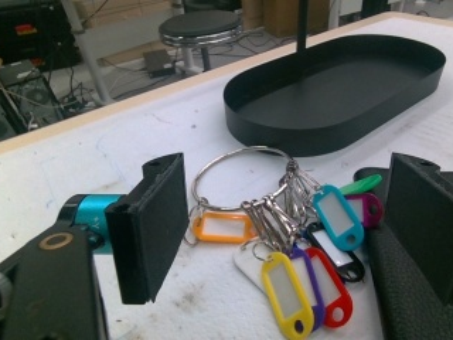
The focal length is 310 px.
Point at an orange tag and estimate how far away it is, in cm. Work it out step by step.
Position in the image: (220, 227)
Edge pixels: (223, 241), (225, 212)
Size in the image = √((225 − 223)² + (241 − 212)²) = 29 px
Real size ≈ 2.1 cm
Depth = focal length × real size / size in the image = 310 × 2.1 / 29 = 22.4 cm
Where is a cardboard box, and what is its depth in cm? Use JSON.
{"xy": [276, 17], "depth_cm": 249.0}
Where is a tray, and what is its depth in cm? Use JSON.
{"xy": [310, 101], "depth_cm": 36.0}
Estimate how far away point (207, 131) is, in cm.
32.4
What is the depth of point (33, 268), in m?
0.057
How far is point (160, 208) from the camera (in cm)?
8.4
